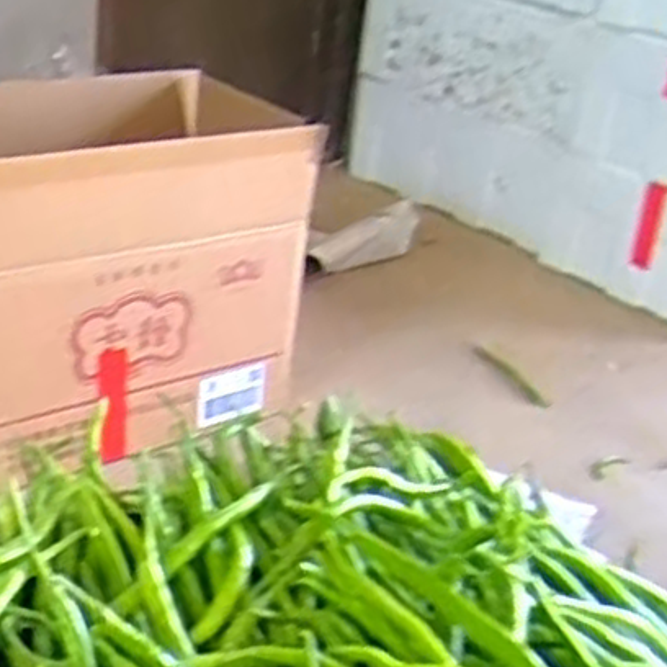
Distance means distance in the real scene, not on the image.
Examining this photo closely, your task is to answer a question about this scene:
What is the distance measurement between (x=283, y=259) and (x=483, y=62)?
2.748 feet

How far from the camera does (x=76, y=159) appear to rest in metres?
1.259

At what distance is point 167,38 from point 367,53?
0.426 meters

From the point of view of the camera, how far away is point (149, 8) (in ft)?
7.100

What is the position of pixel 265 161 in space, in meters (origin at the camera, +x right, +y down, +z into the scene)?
(-0.084, -0.214, 1.409)

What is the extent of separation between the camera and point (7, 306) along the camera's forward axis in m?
1.272

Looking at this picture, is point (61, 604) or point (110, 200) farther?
point (110, 200)

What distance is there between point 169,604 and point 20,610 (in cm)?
10.7

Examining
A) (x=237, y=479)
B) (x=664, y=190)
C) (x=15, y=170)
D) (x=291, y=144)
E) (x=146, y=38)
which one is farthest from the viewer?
(x=146, y=38)

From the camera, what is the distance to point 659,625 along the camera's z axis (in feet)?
3.228

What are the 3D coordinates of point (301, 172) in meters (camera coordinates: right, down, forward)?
(-0.041, -0.204, 1.441)

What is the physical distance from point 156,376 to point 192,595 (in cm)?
62.2

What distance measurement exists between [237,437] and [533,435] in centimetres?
81.8

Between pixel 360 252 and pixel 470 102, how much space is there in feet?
1.373

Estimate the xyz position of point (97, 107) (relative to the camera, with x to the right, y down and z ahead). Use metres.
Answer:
(-0.324, -0.310, 1.543)

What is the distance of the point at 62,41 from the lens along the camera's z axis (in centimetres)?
189.1

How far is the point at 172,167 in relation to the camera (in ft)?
4.383

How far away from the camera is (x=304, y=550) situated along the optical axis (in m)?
0.882

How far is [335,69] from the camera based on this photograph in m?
2.378

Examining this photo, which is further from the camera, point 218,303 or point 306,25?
point 306,25

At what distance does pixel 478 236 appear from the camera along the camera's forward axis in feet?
7.291

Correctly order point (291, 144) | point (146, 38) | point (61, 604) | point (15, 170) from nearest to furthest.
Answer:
1. point (61, 604)
2. point (15, 170)
3. point (291, 144)
4. point (146, 38)
